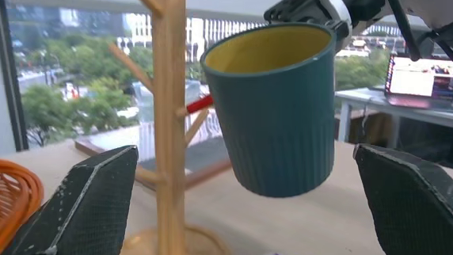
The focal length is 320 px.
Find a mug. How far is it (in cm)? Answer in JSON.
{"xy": [270, 78], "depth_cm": 17.3}
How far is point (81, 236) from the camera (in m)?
0.063
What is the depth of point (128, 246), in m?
0.344
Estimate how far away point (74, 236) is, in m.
0.060
